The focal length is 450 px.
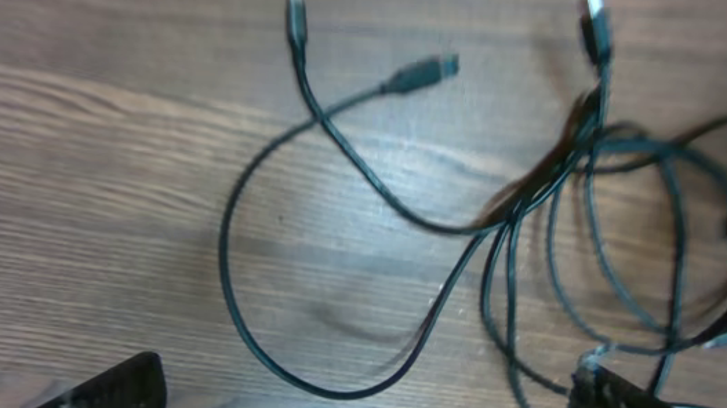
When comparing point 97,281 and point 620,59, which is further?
point 620,59

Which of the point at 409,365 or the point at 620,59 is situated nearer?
the point at 409,365

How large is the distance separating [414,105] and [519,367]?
6.91 inches

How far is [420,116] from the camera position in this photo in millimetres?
271

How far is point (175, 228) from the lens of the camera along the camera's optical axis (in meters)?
0.251

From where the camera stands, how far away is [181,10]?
0.256 meters

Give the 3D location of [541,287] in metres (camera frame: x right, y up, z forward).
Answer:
(0.113, -0.053, 0.279)

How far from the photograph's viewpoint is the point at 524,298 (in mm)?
277

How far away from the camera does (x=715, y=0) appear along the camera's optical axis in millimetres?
302

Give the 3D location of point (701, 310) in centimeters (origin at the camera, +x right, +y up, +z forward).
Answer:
(23.0, -7.3, 29.4)

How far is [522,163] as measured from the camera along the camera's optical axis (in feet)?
0.917

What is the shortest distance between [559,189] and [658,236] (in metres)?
0.079

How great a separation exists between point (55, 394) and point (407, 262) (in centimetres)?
20.7

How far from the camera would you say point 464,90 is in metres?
0.276

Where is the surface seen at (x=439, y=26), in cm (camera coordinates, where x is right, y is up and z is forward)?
(4.6, 10.7, 27.5)

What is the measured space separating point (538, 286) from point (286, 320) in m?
0.158

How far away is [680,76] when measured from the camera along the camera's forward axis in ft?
0.972

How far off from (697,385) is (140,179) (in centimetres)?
37.9

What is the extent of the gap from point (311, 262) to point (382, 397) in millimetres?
92

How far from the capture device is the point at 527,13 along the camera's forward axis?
28.3 cm

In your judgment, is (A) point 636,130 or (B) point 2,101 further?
(A) point 636,130
